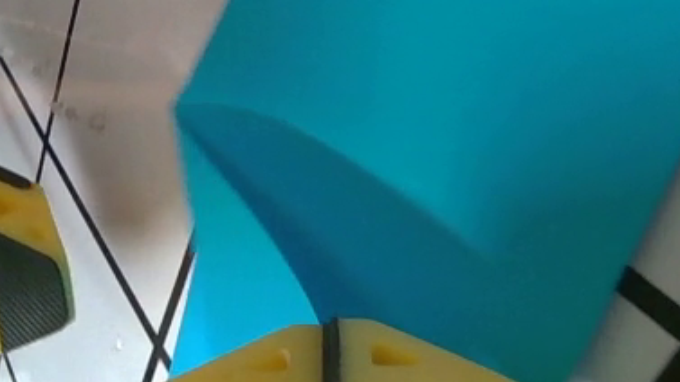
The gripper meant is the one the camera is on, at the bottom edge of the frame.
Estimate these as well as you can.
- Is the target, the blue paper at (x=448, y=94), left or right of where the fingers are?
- right
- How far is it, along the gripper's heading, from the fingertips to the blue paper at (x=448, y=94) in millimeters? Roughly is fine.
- 35 millimetres
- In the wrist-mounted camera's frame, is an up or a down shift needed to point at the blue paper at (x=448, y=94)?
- up
